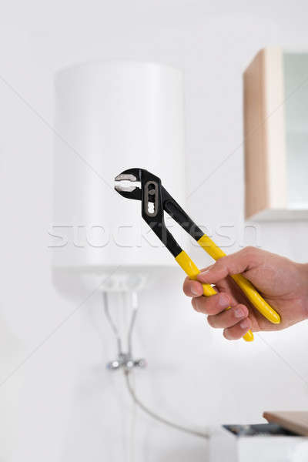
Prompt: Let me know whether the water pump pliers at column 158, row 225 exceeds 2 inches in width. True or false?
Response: false

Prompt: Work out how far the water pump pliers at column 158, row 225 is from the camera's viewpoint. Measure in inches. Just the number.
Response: 33.1

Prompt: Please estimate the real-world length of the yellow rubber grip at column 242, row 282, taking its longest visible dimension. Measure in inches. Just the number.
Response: 5.2

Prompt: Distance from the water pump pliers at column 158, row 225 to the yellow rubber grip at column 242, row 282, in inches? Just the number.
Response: 4.9

